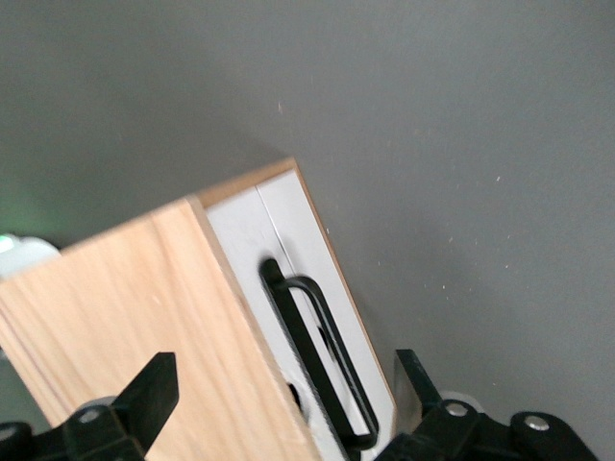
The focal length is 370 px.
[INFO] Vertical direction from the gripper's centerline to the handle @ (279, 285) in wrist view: up
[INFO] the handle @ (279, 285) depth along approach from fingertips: 13 cm
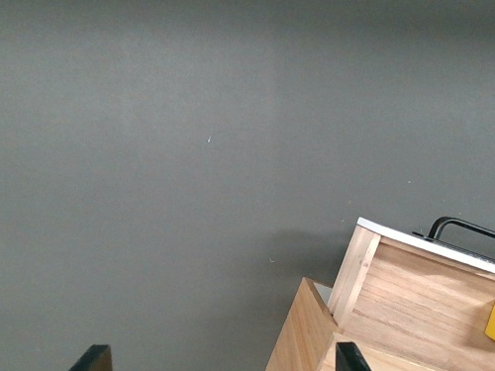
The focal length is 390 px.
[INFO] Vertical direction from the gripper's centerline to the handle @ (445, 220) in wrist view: up
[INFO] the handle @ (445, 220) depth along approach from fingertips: 32 cm
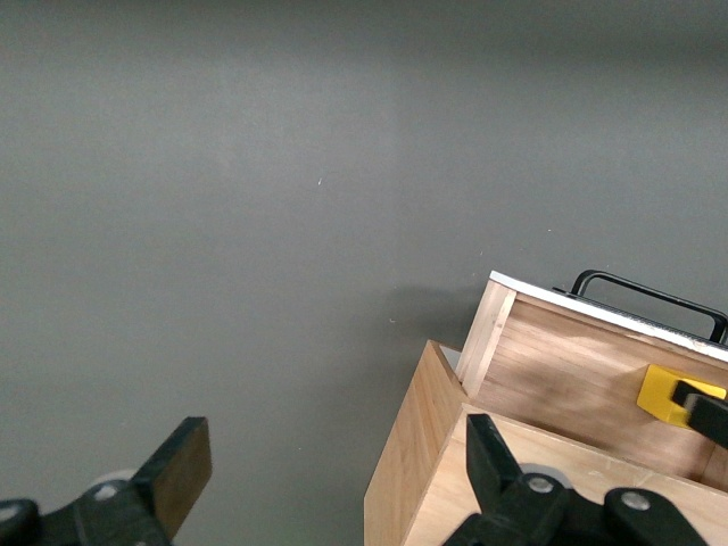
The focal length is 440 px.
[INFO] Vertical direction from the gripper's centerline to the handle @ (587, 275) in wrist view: up
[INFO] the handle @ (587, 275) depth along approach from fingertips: 31 cm
